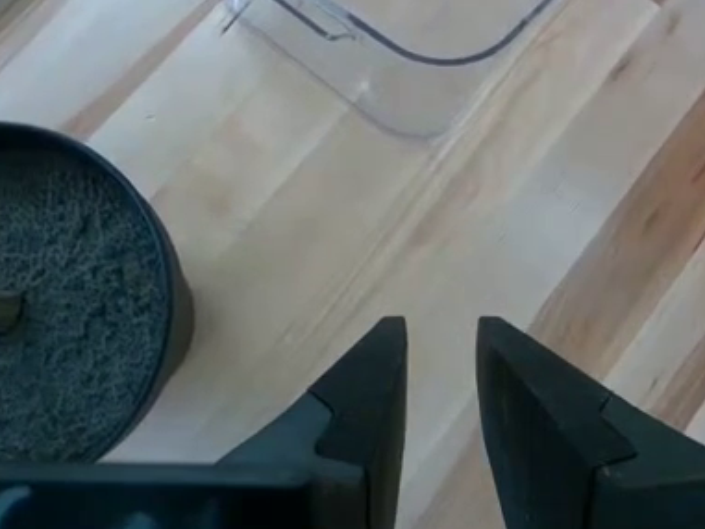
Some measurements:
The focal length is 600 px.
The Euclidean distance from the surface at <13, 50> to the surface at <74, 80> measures 4 cm.
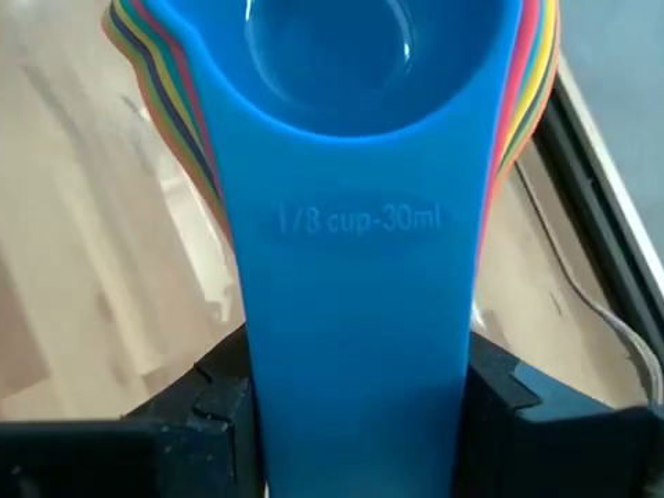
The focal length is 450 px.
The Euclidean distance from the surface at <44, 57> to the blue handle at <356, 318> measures 28 cm.
